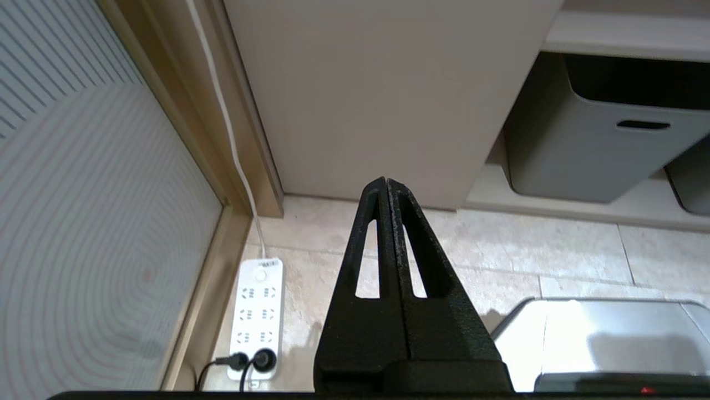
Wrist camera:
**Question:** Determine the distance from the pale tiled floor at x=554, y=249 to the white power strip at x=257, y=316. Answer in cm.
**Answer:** 63.2

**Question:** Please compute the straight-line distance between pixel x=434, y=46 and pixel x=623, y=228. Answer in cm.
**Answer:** 65.2

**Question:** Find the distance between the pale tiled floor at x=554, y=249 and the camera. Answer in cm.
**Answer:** 77.3

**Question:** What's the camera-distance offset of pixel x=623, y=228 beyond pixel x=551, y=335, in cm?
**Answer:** 34.1

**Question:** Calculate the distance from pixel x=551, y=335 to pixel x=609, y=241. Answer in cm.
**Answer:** 45.5

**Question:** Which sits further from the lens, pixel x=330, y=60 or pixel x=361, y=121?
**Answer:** pixel x=361, y=121

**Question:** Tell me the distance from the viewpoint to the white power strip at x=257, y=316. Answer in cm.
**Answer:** 67.0

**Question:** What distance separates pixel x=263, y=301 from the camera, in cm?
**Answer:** 68.5

